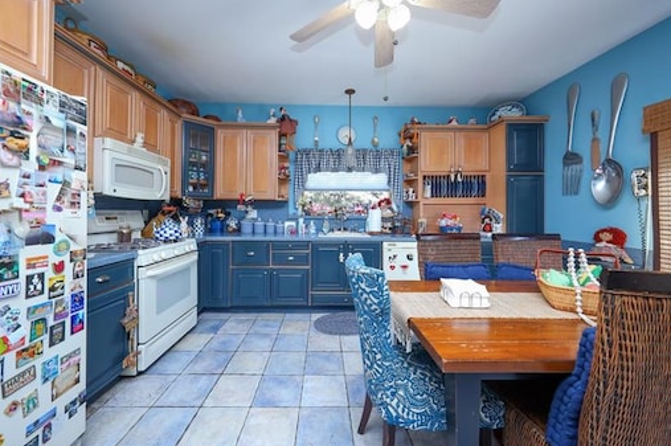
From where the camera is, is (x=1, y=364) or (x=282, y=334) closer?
(x=1, y=364)

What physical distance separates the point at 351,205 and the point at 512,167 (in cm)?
193

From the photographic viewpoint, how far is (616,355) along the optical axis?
69 cm

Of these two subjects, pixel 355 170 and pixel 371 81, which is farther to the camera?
pixel 355 170

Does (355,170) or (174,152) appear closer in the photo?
(174,152)

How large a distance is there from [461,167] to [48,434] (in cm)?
400

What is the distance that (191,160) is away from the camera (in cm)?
327

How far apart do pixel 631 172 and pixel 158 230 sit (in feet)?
13.4

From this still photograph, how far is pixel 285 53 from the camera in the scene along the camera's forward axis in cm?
256

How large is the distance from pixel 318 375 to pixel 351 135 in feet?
9.35

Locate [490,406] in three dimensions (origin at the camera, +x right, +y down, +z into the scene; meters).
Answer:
(0.57, 0.67, 1.12)

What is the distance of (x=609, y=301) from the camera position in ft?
2.25

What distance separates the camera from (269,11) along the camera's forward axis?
6.58ft

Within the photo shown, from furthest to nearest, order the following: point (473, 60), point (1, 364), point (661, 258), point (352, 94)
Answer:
point (352, 94)
point (473, 60)
point (661, 258)
point (1, 364)

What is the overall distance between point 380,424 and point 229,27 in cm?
287

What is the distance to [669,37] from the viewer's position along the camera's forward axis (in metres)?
2.12

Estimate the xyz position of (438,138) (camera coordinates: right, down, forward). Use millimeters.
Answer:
(1263, -1055, 3645)

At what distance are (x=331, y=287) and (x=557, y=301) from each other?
2.31 meters

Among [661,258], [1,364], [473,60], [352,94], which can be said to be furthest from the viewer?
[352,94]

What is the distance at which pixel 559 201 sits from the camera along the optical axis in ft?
10.4

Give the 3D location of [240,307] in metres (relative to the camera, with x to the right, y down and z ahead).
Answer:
(-1.12, 0.98, 3.44)

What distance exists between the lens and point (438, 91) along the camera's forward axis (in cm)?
344

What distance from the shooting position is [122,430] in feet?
5.21
